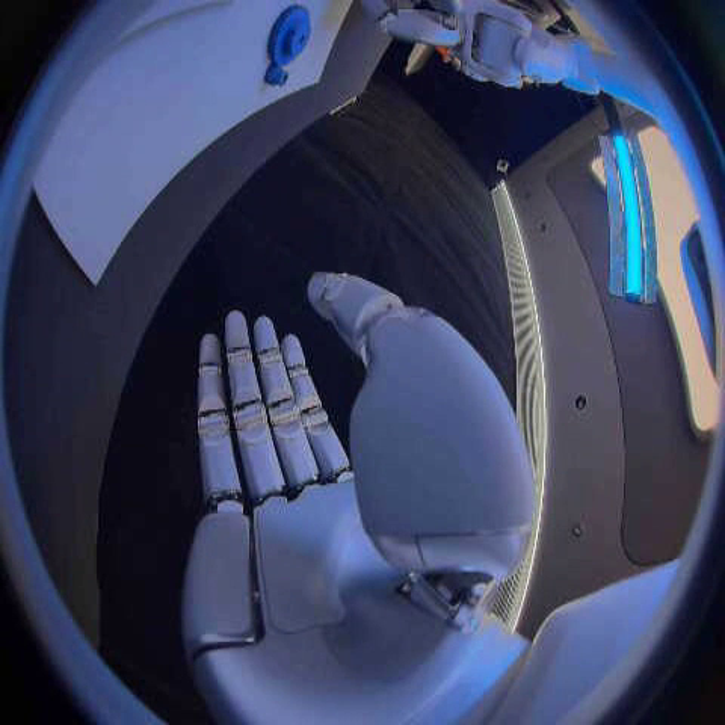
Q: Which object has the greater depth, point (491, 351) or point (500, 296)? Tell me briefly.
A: As for point (491, 351) and point (500, 296), the farther away is point (500, 296).
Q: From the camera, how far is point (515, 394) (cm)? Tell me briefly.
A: Seen from the camera, point (515, 394) lies at a depth of 132.4 centimeters.
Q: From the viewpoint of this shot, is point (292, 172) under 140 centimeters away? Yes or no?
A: Yes
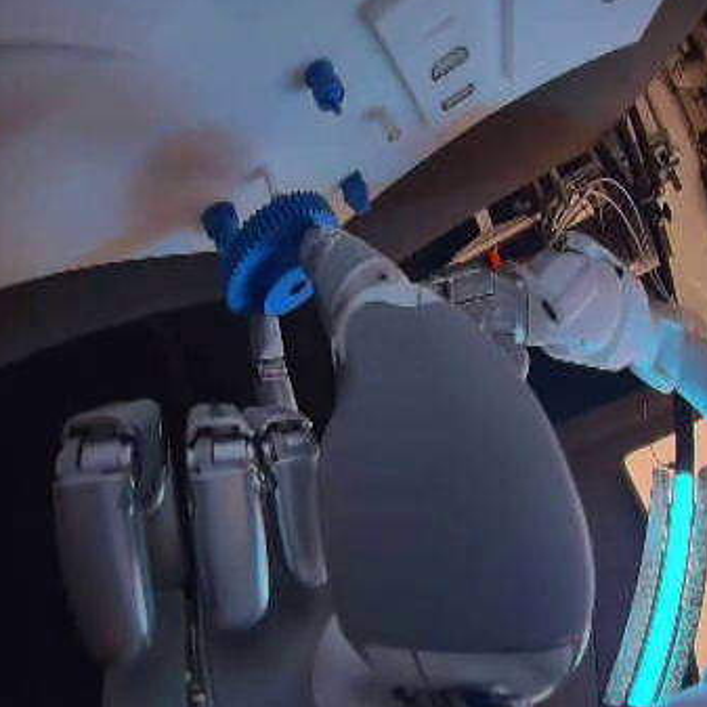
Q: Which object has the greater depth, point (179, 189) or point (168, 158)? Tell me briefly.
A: As for point (179, 189) and point (168, 158), the farther away is point (179, 189).
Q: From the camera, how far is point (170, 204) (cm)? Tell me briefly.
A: Seen from the camera, point (170, 204) lies at a depth of 13.3 centimeters.
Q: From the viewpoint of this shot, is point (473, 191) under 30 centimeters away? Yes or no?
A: No
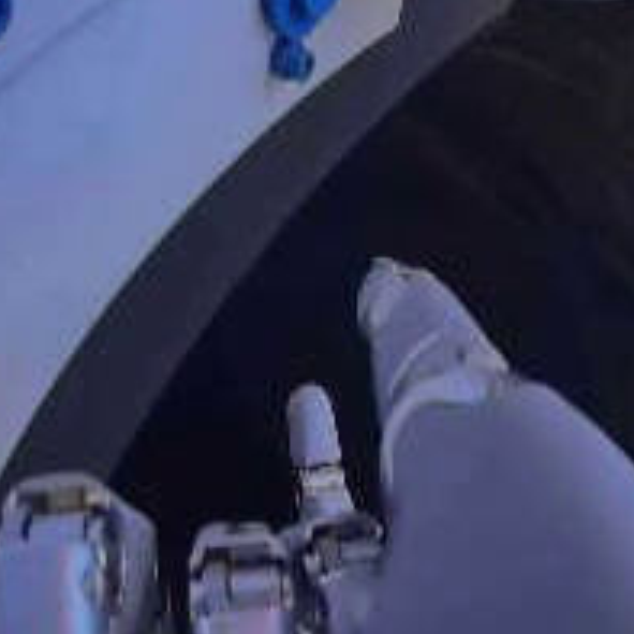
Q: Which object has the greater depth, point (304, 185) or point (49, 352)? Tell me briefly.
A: As for point (304, 185) and point (49, 352), the farther away is point (304, 185).
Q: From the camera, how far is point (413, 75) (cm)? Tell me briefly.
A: Seen from the camera, point (413, 75) lies at a depth of 48.6 centimeters.
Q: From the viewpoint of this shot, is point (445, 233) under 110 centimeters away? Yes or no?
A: Yes
